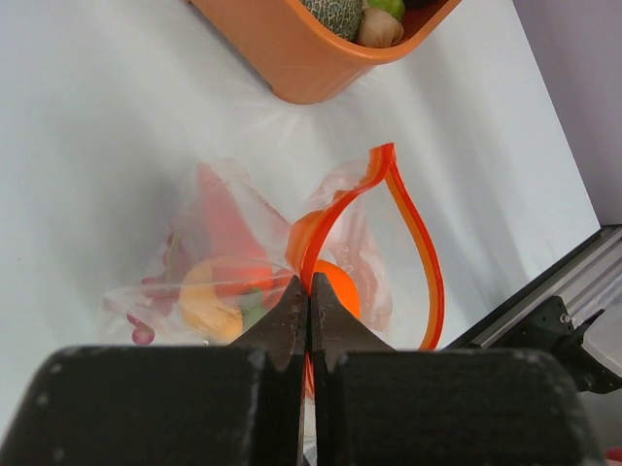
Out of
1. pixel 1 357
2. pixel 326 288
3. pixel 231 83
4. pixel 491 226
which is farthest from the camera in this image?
pixel 491 226

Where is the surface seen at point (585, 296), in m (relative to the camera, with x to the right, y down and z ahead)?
(0.441, 0.098, 0.612)

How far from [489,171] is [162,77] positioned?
0.45 meters

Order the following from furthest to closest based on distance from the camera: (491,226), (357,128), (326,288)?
(491,226)
(357,128)
(326,288)

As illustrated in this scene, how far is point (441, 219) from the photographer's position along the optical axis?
52.0 cm

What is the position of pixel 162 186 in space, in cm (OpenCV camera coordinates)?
(-15.8, -5.1, 39.3)

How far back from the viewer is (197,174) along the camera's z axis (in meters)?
0.41

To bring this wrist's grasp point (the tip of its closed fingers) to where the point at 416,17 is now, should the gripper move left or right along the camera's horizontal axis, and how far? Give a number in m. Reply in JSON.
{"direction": "right", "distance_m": 0.114}

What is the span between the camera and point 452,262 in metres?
0.52

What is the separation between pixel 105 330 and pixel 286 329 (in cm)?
34.3

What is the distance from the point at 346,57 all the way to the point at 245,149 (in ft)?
0.55

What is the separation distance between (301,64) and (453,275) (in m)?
0.34

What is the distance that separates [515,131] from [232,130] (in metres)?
0.44

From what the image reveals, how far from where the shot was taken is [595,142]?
0.64 meters

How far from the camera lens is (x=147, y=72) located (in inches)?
15.56

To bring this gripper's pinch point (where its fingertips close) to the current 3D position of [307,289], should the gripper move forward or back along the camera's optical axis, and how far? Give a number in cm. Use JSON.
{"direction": "back", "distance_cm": 2.4}

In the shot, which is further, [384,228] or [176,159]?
[384,228]

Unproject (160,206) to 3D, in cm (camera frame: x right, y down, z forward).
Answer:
(-15.9, -3.1, 39.1)

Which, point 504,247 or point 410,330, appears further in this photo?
point 504,247

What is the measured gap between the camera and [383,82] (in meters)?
0.50

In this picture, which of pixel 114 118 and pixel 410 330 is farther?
pixel 410 330

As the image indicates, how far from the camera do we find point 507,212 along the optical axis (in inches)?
22.28

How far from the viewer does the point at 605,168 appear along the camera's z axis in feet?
2.10

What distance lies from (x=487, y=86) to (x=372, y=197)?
0.27 meters

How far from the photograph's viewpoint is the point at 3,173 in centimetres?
34.4

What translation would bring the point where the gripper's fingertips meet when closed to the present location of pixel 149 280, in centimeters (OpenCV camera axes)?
(-16.4, 2.6, 22.9)

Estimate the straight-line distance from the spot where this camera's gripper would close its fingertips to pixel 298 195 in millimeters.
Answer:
305
